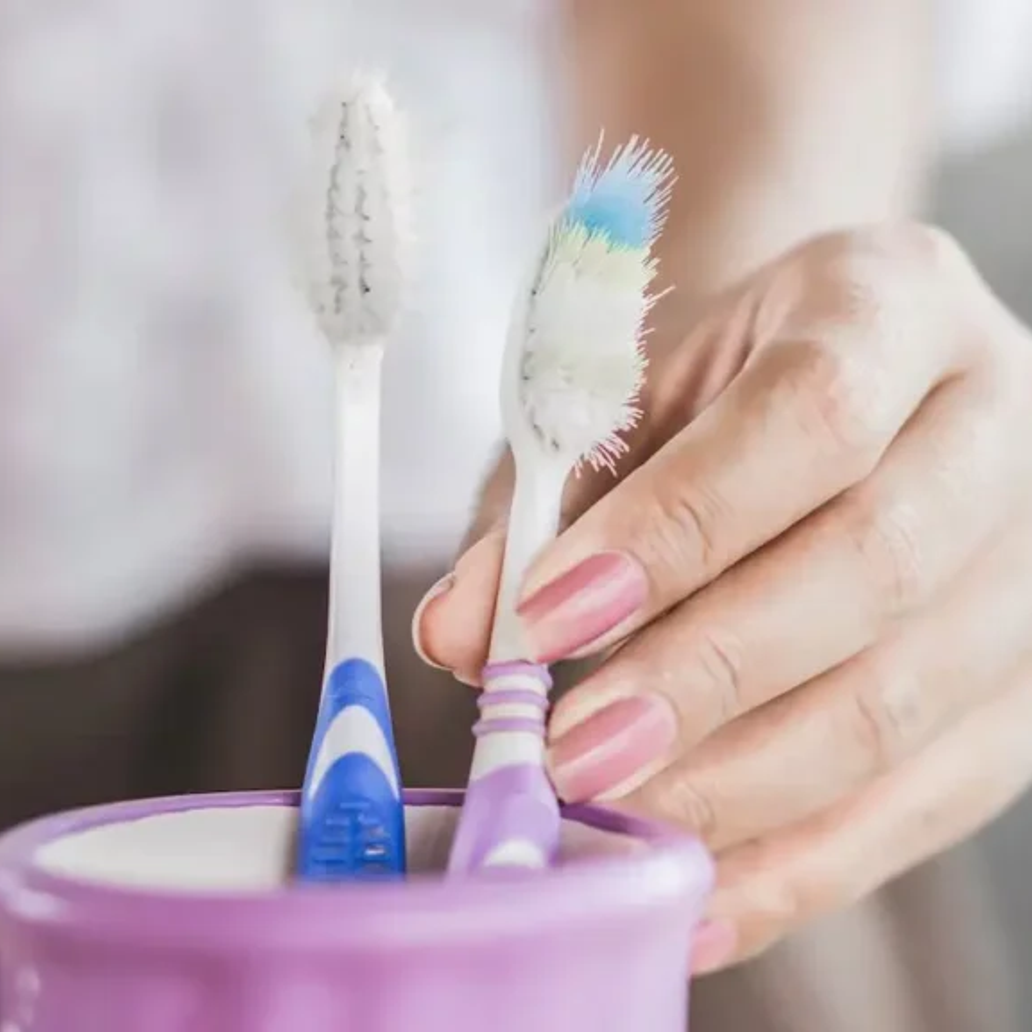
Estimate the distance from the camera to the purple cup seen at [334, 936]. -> 276 millimeters
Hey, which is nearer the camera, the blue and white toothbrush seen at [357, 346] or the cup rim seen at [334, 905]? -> the cup rim
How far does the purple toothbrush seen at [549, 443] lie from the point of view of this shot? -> 354 millimeters
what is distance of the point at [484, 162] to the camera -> 529 millimeters
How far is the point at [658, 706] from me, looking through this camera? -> 372 millimeters
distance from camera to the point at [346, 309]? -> 353 millimeters
